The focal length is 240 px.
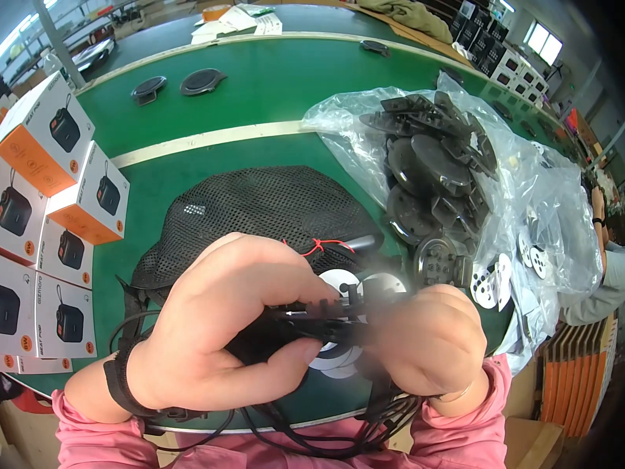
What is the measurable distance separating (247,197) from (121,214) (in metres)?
0.200

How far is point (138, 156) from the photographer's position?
30.8 cm

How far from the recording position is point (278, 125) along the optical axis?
35.9 centimetres

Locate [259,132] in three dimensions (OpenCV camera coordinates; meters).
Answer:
(-0.080, -0.161, 0.349)

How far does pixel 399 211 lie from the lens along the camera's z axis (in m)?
0.300

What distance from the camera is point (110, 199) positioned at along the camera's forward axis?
232 mm

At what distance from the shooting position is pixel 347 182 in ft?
1.086

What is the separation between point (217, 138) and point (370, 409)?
43.2cm

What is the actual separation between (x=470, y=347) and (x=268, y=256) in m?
0.117

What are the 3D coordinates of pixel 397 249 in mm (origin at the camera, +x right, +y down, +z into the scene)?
(113, 19, 307)

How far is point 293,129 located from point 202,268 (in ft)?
1.055

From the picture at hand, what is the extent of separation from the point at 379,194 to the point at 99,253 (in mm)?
418

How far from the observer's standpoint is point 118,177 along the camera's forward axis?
25.4 cm

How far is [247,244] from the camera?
100 millimetres

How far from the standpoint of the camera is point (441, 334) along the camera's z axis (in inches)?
3.85

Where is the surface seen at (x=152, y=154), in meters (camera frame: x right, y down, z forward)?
(-0.256, -0.135, 0.312)

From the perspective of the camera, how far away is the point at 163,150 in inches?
12.48
